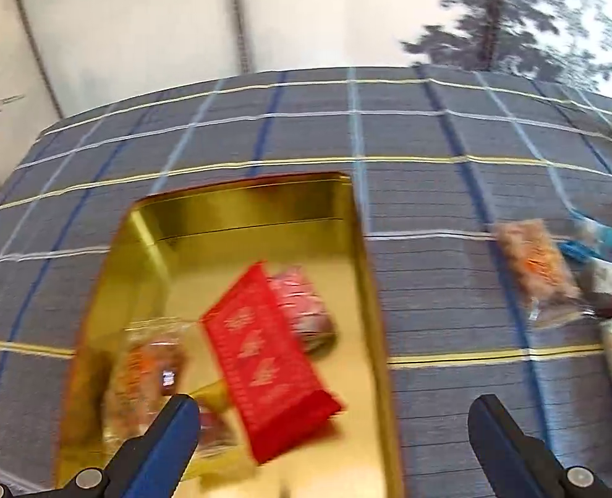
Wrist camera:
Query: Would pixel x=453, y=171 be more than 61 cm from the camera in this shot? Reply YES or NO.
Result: NO.
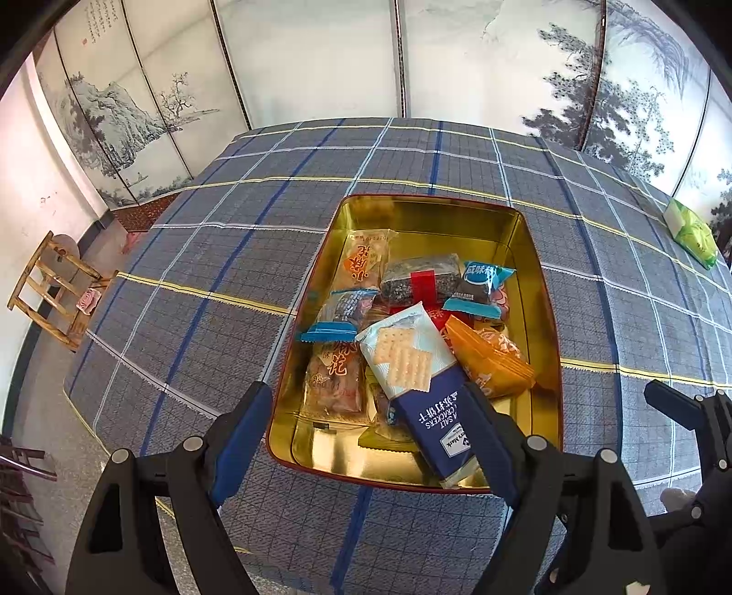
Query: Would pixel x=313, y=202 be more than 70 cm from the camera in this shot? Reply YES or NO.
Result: NO.
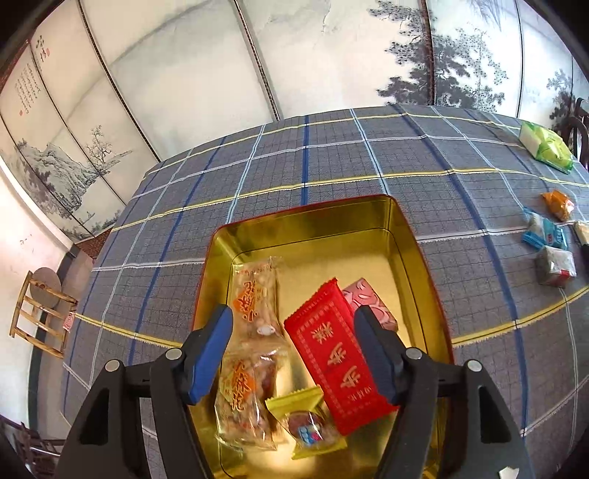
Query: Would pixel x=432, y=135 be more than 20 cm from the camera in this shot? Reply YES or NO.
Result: YES.
